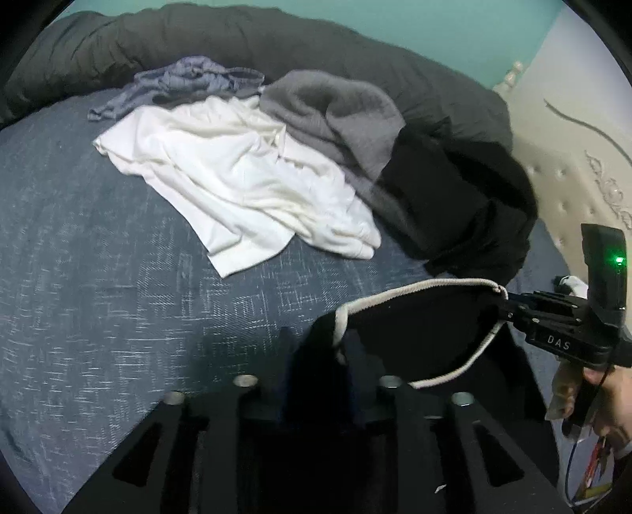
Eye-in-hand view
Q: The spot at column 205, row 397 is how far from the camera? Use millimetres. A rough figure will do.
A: 74 mm
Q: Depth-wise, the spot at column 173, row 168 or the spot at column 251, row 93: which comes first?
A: The spot at column 173, row 168
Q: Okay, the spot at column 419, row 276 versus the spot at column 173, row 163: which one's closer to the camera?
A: The spot at column 173, row 163
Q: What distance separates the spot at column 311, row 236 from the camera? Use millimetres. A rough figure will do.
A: 215 mm
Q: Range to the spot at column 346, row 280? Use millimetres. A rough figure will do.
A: 212 mm
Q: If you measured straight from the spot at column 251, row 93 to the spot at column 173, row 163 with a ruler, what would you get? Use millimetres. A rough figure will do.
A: 185 mm
